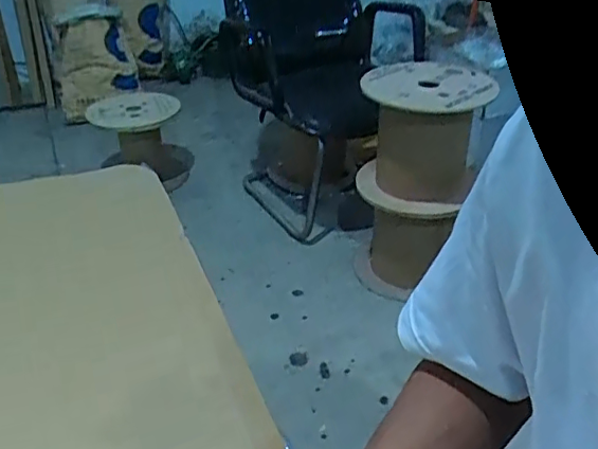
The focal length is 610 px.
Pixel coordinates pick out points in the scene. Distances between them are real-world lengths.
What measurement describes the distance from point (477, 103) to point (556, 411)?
137.0 centimetres

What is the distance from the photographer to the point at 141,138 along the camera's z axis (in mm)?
2195

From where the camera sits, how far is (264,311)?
181.4 cm

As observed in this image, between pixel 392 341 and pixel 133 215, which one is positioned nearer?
pixel 133 215

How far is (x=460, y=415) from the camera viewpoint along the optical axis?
1.397 ft

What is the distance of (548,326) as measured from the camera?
31.1cm

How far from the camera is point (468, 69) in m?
1.660

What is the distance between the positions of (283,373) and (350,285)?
0.467 metres

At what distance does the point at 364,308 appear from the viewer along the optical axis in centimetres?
182.9

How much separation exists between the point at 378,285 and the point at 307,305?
0.232 metres

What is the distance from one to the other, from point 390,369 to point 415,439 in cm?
126.6

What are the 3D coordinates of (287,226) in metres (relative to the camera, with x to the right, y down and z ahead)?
(-0.041, 0.006, 2.112)

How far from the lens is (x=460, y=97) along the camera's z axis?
1.551 meters

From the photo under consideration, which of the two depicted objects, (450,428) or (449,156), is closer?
(450,428)

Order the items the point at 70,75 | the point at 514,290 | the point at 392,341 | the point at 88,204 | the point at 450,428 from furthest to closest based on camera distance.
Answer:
the point at 70,75 → the point at 392,341 → the point at 88,204 → the point at 450,428 → the point at 514,290

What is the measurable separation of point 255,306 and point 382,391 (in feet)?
1.536

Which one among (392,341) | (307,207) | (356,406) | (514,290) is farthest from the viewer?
(307,207)

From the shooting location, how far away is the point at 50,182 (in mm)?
847

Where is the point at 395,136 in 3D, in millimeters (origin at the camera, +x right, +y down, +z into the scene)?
(260, -238, 1639)

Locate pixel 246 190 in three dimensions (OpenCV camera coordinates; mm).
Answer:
(-212, -138, 2435)

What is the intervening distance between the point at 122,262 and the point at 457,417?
75.2 centimetres

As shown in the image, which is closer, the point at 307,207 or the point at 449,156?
the point at 449,156

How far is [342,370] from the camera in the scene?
5.280 feet
